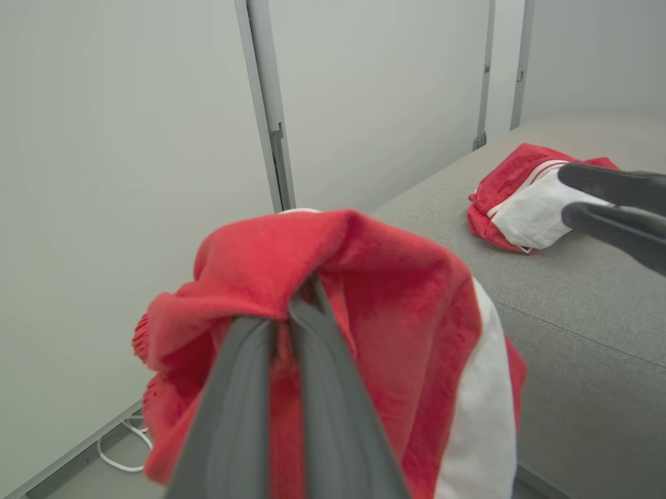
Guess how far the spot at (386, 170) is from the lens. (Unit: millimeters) 1100 millimeters
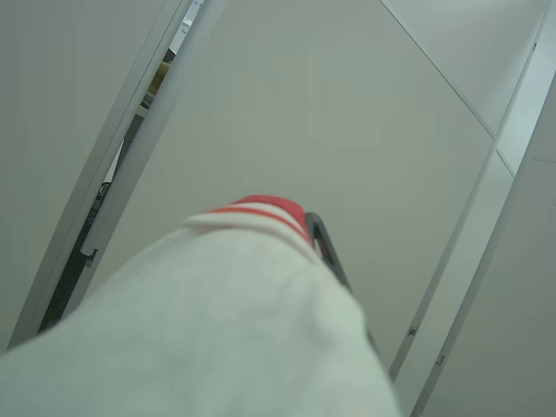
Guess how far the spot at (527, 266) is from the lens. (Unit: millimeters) 762 millimeters
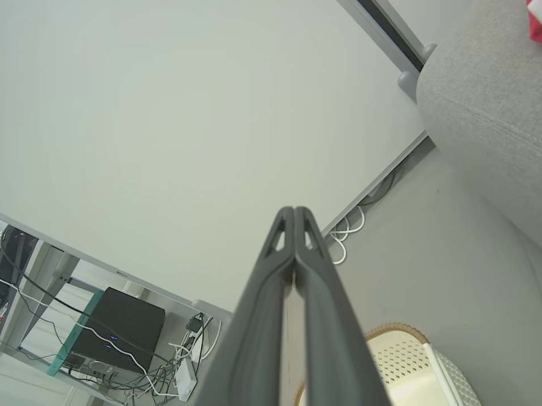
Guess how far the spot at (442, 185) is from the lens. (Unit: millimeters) 665 millimeters
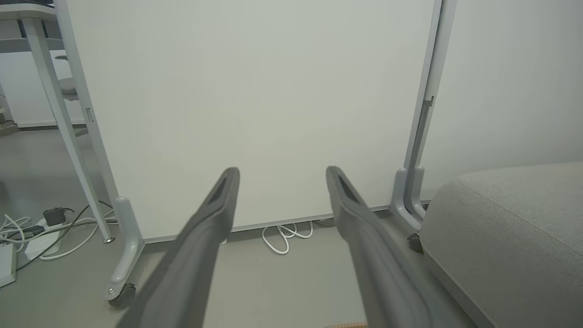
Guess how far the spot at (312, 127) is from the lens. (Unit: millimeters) 702 millimeters
